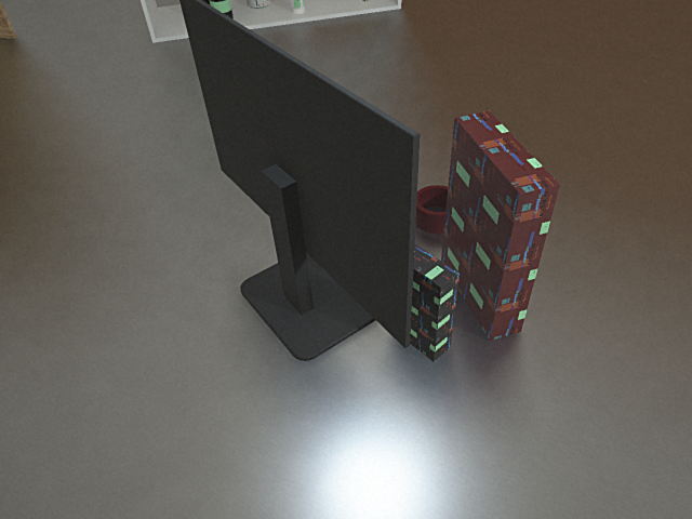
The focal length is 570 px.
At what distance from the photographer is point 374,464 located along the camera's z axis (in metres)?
0.786

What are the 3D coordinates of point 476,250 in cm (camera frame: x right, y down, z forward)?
(20.4, -1.4, 89.0)

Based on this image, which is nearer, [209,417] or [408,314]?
[408,314]

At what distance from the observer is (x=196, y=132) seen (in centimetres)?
142.9

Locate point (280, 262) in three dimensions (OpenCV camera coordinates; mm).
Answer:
(-107, 4, 933)

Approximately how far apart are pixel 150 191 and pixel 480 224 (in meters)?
0.760

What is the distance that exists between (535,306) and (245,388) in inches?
19.75

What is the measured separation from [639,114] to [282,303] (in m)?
1.011

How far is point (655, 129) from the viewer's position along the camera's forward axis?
133.8 cm

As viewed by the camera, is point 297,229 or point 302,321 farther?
point 302,321

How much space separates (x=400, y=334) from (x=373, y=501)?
0.732ft

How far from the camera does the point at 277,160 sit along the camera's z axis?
0.818m

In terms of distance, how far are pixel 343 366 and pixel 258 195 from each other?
314 mm

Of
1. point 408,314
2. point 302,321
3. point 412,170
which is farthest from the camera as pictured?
point 302,321

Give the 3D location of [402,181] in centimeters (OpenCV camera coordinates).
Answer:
(5.7, -7.9, 57.3)

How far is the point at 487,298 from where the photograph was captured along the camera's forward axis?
2.935 feet

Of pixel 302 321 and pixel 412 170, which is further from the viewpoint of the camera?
pixel 302 321

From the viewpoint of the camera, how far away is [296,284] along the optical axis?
0.918 m

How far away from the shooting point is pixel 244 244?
1121 millimetres

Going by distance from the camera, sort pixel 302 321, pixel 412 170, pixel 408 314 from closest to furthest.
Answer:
pixel 412 170
pixel 408 314
pixel 302 321

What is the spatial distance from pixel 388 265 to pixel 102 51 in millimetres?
1543

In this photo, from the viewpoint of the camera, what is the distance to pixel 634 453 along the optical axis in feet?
2.556

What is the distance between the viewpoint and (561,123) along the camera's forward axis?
4.510 ft
